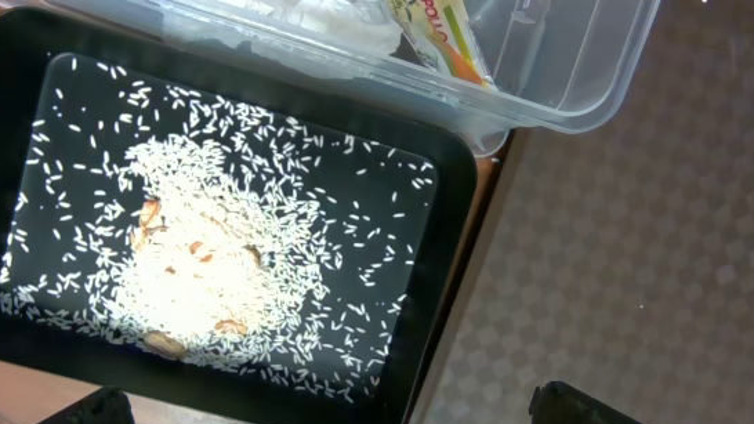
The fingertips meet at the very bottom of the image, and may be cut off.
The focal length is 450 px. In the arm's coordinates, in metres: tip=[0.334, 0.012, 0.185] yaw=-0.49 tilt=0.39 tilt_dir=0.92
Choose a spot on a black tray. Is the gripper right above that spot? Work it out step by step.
Black tray: pixel (29, 35)
Spot straight below the gripper: (307, 279)
Error right in the picture: about -0.154 m
Error up in the picture: about 0.138 m
Picture right, in the arm's axes = (cos(yaw), sin(yaw)) = (cos(-0.49), sin(-0.49)) = (0.882, -0.471)
Picture up, in the arm's axes = (-sin(yaw), cos(yaw)) = (0.471, 0.882)
Move = error right * picture right + error up * picture up = -0.154 * (0.882, -0.471) + 0.138 * (0.471, 0.882) = (-0.071, 0.194) m
Goal = tip + move = (0.334, 0.012) + (-0.071, 0.194) = (0.263, 0.206) m
Length of the move = sqrt((-0.071)^2 + 0.194^2) = 0.207 m
Lined up (within 0.02 m)? 0.207 >= 0.02, so no
